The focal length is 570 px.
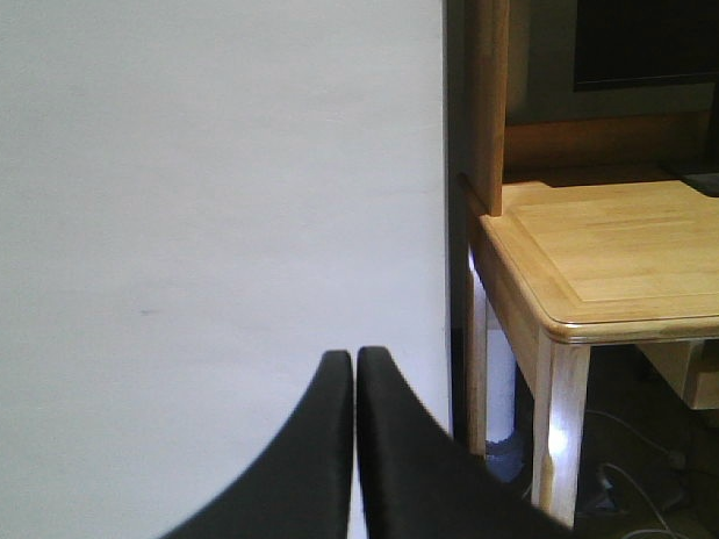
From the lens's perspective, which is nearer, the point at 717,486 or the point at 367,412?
the point at 367,412

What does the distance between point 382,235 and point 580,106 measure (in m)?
0.459

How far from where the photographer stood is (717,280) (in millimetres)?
603

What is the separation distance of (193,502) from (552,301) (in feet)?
2.539

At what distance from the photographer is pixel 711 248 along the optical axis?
2.211 ft

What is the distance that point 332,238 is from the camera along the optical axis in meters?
0.824

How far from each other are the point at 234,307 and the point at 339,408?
31.57 inches

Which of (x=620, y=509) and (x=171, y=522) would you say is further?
(x=620, y=509)

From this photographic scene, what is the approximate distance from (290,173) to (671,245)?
0.480m

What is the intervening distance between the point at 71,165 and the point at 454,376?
0.739 metres

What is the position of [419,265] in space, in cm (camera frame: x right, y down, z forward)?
(8.8, -0.6, 84.0)

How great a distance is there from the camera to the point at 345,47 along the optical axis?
2.349 feet

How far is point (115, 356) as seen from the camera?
911mm

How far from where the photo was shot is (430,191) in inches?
31.19

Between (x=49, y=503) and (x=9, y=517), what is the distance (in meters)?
0.092

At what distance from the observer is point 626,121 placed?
3.207 feet

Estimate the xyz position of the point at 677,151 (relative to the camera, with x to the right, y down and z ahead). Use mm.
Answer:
(542, -202, 992)

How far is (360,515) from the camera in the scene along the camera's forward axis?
41.93 inches

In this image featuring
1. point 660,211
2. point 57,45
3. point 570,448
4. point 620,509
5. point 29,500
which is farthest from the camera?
point 620,509

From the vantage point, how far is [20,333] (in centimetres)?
89.6

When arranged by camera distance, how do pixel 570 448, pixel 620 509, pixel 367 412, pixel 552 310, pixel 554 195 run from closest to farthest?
pixel 367 412, pixel 552 310, pixel 570 448, pixel 554 195, pixel 620 509

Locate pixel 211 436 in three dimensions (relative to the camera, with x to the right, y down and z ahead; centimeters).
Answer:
(-24.7, 27.8, 98.0)

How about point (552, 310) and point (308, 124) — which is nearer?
point (552, 310)
